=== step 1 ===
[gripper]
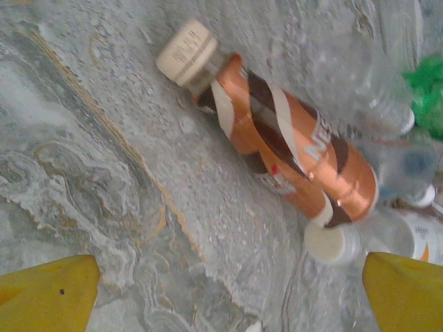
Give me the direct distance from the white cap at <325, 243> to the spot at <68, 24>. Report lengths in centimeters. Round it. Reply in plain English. About 22 centimetres.
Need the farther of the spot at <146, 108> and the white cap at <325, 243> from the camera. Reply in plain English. The white cap at <325, 243> sits farther back.
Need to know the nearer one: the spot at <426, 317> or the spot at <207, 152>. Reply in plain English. The spot at <426, 317>, I think.
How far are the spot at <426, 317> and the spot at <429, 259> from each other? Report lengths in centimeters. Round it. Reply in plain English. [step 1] ~24 centimetres
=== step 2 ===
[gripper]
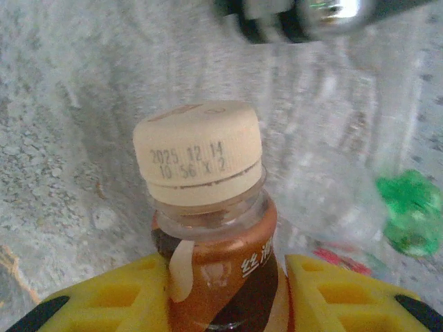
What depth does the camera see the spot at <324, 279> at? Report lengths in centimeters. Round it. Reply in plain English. The camera is 7 centimetres from the spot at <324, 279>.
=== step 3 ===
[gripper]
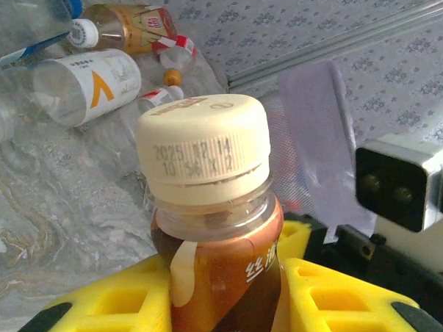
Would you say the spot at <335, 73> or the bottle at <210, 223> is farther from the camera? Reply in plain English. Farther: the spot at <335, 73>
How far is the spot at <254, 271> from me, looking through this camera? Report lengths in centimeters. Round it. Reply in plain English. The camera is 7 centimetres from the spot at <254, 271>.
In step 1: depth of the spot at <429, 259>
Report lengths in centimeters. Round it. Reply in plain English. 25 centimetres.
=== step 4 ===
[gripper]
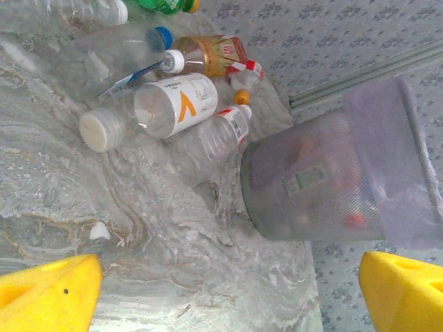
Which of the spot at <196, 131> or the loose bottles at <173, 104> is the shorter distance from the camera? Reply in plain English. Going with the loose bottles at <173, 104>.
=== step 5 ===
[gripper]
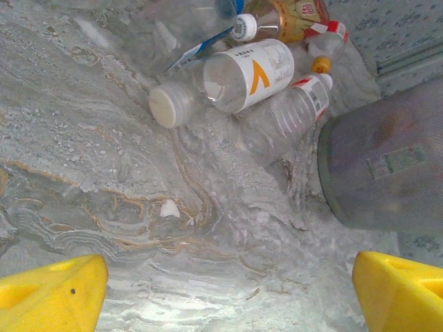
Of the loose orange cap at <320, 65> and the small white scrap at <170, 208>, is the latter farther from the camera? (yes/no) No
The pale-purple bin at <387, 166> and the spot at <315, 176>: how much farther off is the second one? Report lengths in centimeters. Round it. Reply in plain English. The spot at <315, 176> is 8 centimetres farther back.
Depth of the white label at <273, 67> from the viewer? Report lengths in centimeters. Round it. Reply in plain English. I'd estimate 30 centimetres.
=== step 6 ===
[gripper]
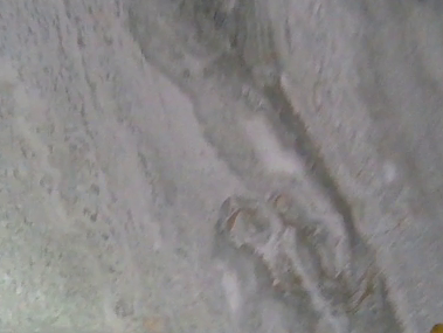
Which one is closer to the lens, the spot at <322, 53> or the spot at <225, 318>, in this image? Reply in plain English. Closer: the spot at <225, 318>
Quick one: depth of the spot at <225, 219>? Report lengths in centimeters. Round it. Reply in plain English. The camera is 19 centimetres from the spot at <225, 219>.
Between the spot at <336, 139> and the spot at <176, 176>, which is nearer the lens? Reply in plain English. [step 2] The spot at <176, 176> is closer.
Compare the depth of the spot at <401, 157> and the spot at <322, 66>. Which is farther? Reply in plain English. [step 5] The farther one is the spot at <322, 66>.
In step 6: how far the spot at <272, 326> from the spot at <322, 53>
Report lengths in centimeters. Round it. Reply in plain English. Around 13 centimetres.
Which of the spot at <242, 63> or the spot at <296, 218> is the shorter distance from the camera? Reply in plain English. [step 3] The nearer one is the spot at <296, 218>.
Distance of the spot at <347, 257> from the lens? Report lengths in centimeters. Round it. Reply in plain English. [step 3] Its depth is about 19 centimetres.
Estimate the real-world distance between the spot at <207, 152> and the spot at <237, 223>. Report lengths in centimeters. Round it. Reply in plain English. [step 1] I get 6 centimetres.
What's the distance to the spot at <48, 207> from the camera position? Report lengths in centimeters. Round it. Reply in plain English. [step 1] It's roughly 13 centimetres from the lens.
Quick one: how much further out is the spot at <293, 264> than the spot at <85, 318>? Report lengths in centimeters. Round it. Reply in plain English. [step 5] It's 29 centimetres deeper.
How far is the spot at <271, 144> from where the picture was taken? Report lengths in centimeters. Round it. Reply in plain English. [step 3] 41 centimetres or so.
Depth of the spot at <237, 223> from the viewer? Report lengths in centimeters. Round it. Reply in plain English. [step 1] That's 20 centimetres.
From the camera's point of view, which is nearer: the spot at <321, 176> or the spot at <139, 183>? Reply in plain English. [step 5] The spot at <139, 183> is nearer the lens.
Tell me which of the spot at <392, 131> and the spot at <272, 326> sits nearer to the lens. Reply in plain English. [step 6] That would be the spot at <272, 326>.
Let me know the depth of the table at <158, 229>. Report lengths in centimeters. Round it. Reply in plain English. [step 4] I'd say 33 centimetres.
